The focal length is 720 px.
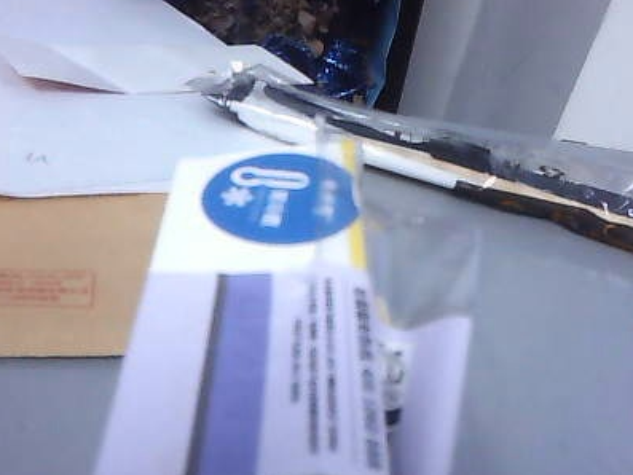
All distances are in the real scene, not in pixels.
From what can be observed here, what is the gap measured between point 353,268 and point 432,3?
1.886 ft

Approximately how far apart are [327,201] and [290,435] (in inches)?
1.97

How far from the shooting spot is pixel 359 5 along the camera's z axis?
0.490 meters

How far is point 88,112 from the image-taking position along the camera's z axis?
28.6cm

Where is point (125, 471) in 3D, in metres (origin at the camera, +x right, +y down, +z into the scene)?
(-0.022, 0.027, 0.082)

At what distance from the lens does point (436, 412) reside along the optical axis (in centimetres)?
9.8

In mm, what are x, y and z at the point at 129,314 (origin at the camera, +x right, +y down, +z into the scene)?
(-50, 21, 195)

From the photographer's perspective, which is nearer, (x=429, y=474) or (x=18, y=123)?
(x=429, y=474)

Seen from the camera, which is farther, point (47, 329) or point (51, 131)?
point (51, 131)

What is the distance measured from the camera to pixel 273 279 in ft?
0.361

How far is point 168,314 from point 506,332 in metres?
0.152

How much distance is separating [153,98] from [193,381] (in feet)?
0.780

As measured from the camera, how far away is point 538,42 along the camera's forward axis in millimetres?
543

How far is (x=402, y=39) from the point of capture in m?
0.495

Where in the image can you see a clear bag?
[475, 168]

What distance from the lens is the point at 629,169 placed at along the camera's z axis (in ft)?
1.208

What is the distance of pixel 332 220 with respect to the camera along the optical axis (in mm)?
122

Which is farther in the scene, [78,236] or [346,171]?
[78,236]
